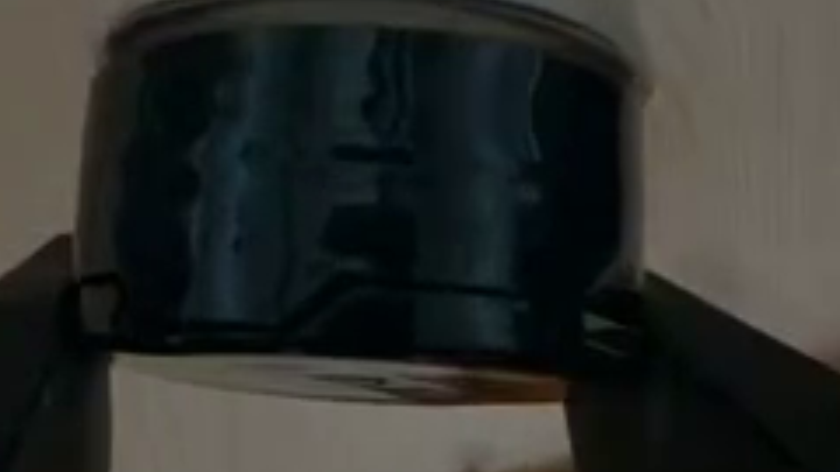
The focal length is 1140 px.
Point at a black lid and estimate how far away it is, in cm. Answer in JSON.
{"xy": [362, 176], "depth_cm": 7.4}
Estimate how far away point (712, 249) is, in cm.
22.0
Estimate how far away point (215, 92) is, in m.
0.077
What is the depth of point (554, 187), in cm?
7.7
